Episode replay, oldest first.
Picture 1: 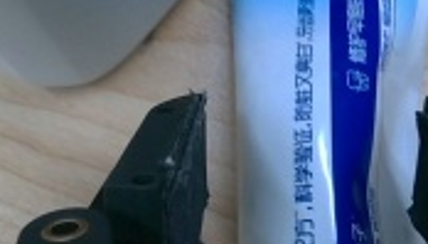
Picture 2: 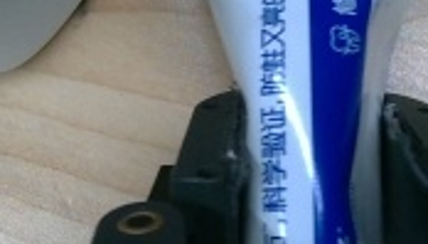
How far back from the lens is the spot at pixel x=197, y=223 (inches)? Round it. Its depth is about 3 inches.
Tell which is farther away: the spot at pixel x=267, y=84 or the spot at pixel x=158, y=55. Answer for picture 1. Looks like the spot at pixel x=158, y=55.
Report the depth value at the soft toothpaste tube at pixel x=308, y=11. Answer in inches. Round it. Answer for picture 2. 3 inches or so.
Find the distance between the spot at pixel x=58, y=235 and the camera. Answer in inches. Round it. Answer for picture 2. 5 inches or so.
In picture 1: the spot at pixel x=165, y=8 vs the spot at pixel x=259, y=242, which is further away I'd go with the spot at pixel x=165, y=8.
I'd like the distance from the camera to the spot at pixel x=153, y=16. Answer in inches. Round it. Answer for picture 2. It's roughly 5 inches from the lens.
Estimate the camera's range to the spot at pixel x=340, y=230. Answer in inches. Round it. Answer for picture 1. I'd estimate 4 inches.
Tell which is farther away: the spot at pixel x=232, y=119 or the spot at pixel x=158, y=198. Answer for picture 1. Probably the spot at pixel x=232, y=119.
